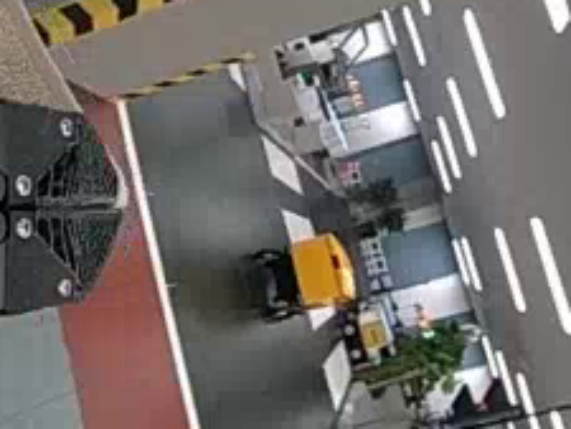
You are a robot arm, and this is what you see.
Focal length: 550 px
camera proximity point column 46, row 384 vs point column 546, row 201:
Point column 46, row 384.
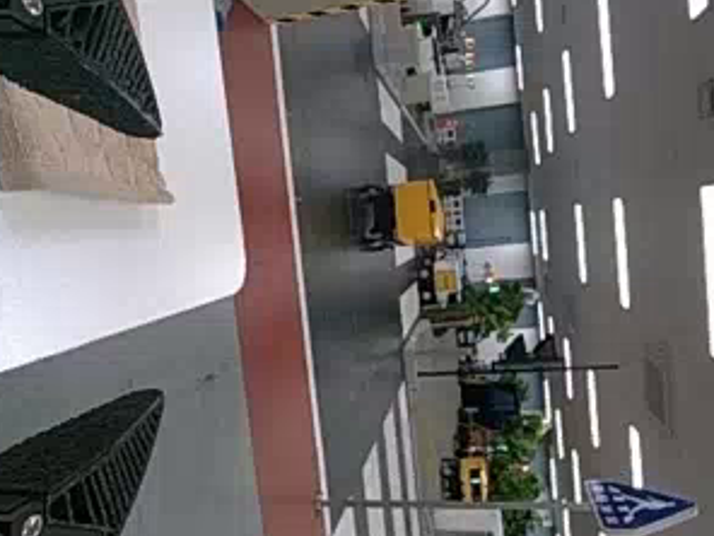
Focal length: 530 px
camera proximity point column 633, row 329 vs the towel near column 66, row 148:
The towel near column 66, row 148.
